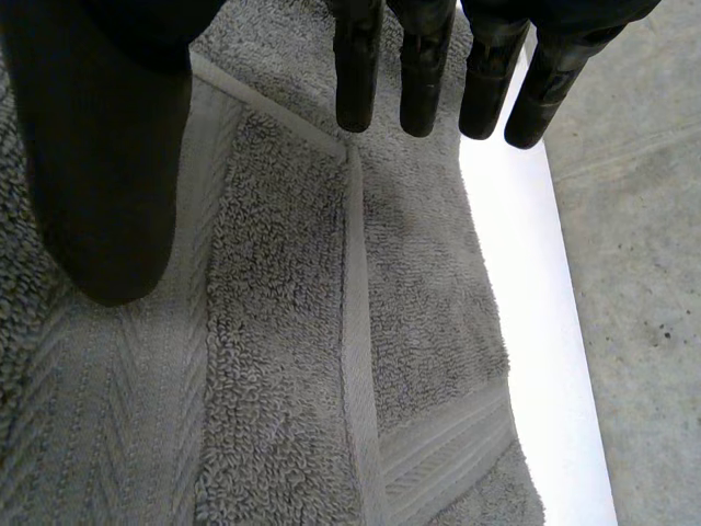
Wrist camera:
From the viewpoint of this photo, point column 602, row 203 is 50.1 cm away.
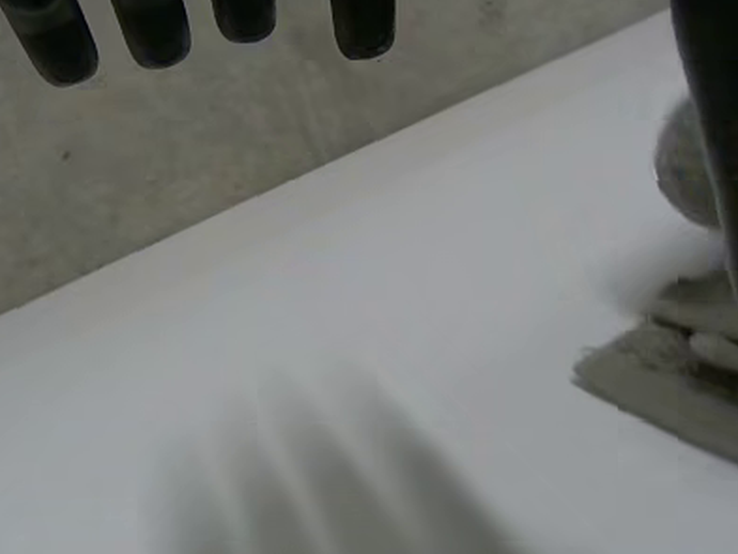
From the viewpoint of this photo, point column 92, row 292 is 58.6 cm away.
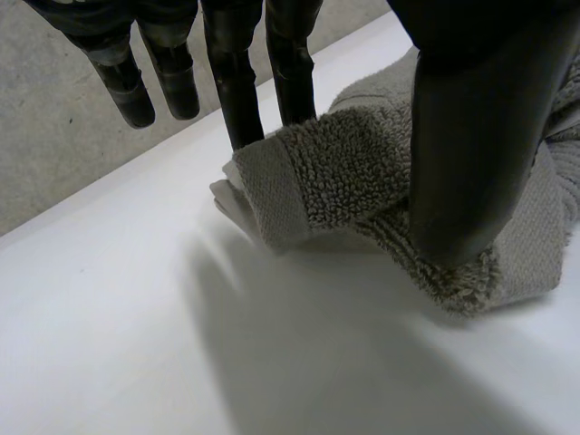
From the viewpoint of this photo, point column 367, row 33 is 68.6 cm away.
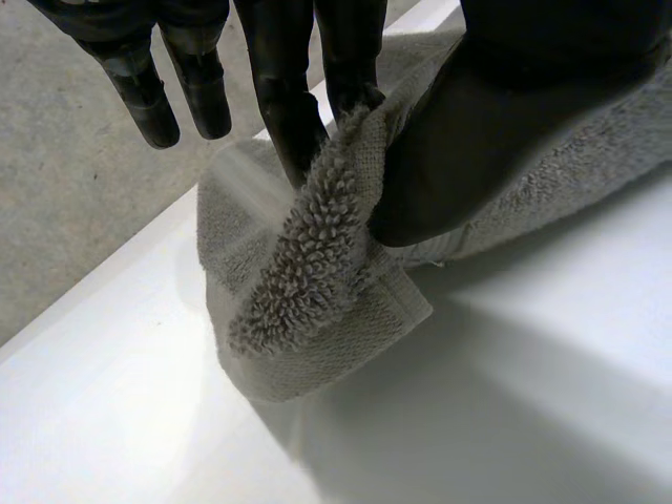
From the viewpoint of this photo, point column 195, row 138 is 65.9 cm away.
